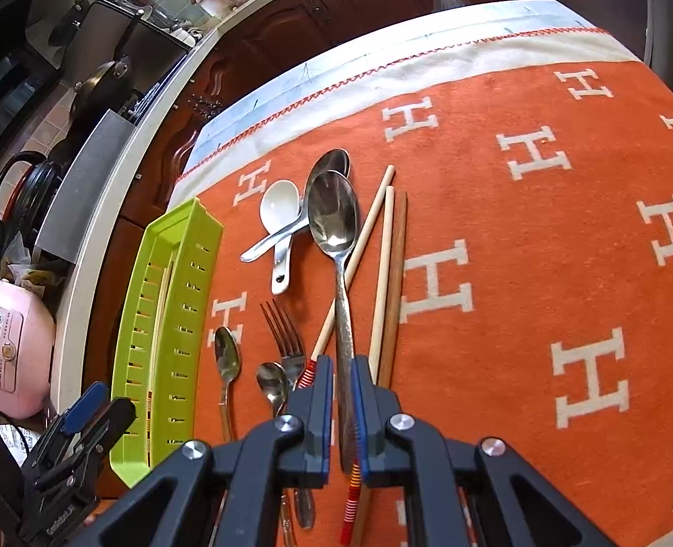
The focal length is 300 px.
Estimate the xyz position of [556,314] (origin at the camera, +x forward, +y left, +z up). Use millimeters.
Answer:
(126, -116, -21)

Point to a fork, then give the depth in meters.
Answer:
[284, 335], 0.207 meters

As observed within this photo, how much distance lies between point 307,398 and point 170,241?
0.329 metres

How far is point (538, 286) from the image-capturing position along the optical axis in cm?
13.6

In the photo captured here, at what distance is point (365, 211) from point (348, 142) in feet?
0.271

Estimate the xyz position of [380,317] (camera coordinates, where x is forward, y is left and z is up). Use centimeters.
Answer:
(17.3, -2.6, -2.6)

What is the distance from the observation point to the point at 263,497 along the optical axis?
0.163 ft

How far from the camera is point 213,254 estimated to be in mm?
281

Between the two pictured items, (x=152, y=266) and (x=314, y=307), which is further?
(x=152, y=266)

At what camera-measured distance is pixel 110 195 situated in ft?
1.281

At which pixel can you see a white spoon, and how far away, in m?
(279, 206), 0.248 m

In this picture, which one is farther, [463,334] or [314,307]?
[314,307]

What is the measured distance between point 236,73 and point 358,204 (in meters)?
0.928

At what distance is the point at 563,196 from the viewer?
0.465ft

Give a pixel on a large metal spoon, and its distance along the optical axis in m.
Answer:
(335,223), 0.202 m

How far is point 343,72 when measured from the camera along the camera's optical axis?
1.030 ft

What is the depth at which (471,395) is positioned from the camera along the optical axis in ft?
0.443

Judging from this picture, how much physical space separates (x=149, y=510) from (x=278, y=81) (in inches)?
20.15

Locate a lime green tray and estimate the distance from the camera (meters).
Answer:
(191,223), 0.255 meters

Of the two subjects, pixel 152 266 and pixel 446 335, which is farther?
pixel 152 266

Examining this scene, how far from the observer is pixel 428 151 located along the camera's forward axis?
203mm

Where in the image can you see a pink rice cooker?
(5, 340)
